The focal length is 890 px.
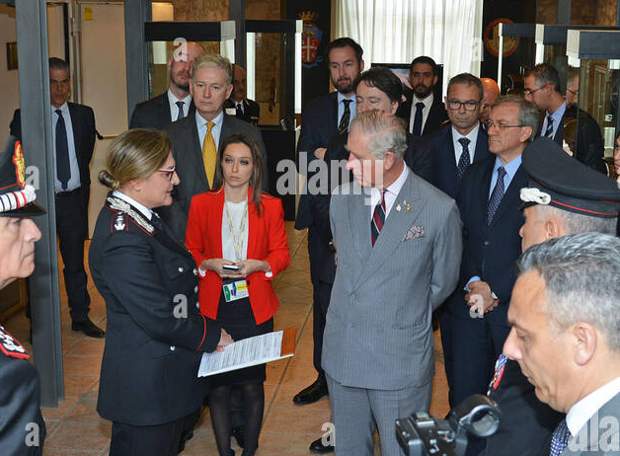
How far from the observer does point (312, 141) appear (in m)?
5.91

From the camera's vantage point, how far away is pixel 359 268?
348cm

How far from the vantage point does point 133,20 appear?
7.01 meters

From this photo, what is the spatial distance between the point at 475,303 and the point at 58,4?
715 centimetres

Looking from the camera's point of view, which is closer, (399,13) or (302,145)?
(302,145)

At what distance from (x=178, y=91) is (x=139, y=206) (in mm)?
2817

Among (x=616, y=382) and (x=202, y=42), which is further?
(x=202, y=42)

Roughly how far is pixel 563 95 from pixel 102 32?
5.48m

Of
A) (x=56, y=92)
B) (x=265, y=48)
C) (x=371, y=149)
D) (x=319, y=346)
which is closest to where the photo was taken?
(x=371, y=149)

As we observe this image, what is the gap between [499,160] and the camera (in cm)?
440

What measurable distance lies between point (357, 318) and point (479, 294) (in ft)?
1.93

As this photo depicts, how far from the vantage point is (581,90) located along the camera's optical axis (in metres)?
6.29

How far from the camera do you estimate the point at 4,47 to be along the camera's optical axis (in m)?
8.29

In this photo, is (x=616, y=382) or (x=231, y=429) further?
(x=231, y=429)

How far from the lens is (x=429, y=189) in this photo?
139 inches

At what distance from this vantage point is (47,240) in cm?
522

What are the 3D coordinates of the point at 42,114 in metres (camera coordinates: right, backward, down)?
(-1.51, -5.08, -0.64)

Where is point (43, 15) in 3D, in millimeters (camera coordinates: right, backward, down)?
(-1501, -5078, -1202)

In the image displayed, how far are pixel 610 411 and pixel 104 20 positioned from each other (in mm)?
9122

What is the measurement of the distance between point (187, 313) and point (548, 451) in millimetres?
1565

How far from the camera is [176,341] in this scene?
3228 mm

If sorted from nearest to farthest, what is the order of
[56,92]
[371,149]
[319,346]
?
[371,149]
[319,346]
[56,92]

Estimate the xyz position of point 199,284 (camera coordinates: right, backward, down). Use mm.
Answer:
(-533, -4350, 275)
